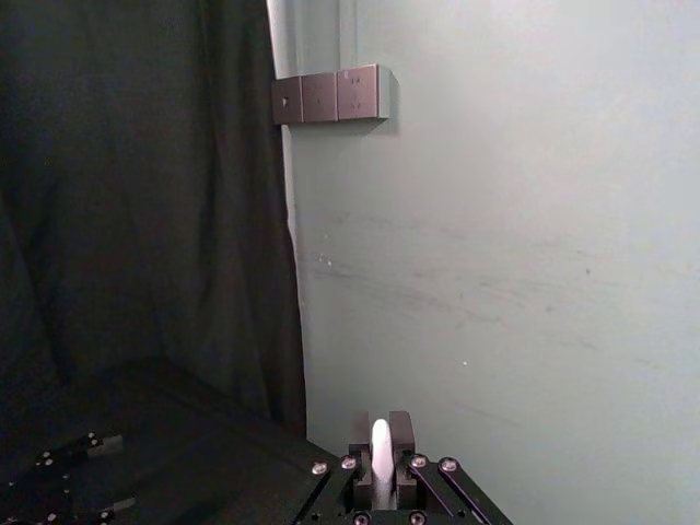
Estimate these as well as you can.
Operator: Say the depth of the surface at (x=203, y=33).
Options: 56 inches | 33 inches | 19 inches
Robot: 33 inches
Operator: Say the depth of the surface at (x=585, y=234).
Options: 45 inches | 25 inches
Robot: 25 inches
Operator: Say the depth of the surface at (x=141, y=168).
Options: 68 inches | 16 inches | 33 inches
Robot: 33 inches
